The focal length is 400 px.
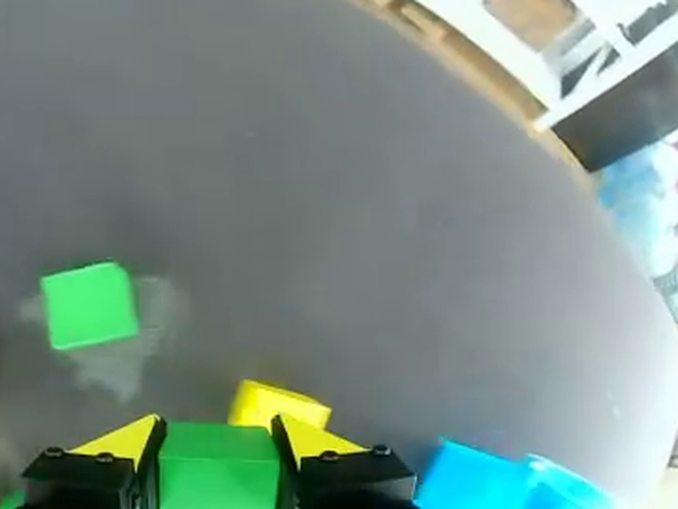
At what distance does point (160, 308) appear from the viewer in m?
0.16

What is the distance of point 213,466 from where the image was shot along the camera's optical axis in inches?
3.28

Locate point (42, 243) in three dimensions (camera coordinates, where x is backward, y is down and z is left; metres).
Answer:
(-0.143, -0.007, 0.132)

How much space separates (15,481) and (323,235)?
19.4 cm

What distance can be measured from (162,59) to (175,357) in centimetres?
15.4

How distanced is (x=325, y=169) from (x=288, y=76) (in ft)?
0.19

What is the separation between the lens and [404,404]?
7.35 inches

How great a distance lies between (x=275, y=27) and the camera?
0.20 metres

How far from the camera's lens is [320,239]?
0.19m

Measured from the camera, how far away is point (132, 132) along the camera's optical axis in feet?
0.55

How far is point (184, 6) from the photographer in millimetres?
189

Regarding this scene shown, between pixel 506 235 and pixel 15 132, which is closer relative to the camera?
pixel 15 132

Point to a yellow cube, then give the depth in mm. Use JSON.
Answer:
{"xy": [280, 401], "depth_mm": 140}

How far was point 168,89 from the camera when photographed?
0.578 feet

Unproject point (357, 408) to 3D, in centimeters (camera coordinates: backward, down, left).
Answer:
(-17.8, 7.2, -1.1)

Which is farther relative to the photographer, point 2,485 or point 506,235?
point 506,235

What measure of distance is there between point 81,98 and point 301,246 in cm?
13.6

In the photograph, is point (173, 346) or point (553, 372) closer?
point (173, 346)
